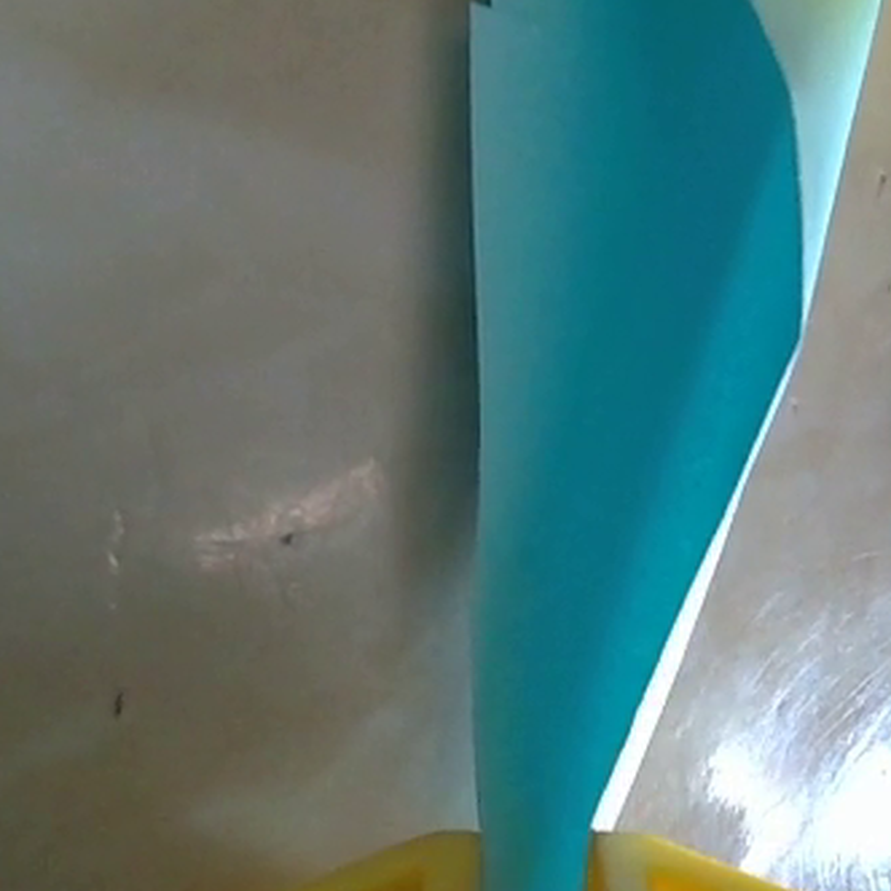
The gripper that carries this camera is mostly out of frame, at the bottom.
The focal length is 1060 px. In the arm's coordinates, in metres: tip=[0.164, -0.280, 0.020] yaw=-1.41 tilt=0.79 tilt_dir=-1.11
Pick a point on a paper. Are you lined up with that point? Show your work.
Paper: pixel (626, 331)
Spot straight below the gripper: (536, 885)
Gap right in the image ≈ 0.012 m
Gap up in the image ≈ 0.048 m
Image right, in the arm's axes = (cos(yaw), sin(yaw)) = (cos(-1.41), sin(-1.41)) = (0.160, -0.987)
Image up, in the arm's axes = (-sin(yaw), cos(yaw)) = (0.987, 0.160)
Move = gap right × image right + gap up × image up = 0.012 × (0.160, -0.987) + 0.048 × (0.987, 0.160) = (0.049, -0.004) m
New position = tip + move = (0.164, -0.280) + (0.049, -0.004) = (0.213, -0.284) m
Distance to move = √(0.049² + (-0.004)²) = 0.049 m
Lined up (within 0.02 m)? 0.049 ≥ 0.02, so no
